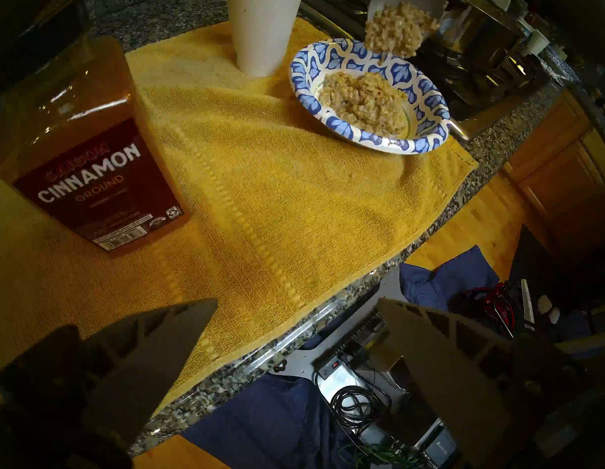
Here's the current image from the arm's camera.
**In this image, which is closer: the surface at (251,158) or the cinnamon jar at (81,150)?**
The cinnamon jar at (81,150).

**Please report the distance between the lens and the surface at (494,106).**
34.9 centimetres.

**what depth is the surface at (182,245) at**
18.7 centimetres.

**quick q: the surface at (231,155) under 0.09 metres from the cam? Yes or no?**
No.

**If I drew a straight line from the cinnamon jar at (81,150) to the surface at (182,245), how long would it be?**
11.0 centimetres.

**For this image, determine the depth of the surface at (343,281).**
20.0 centimetres.

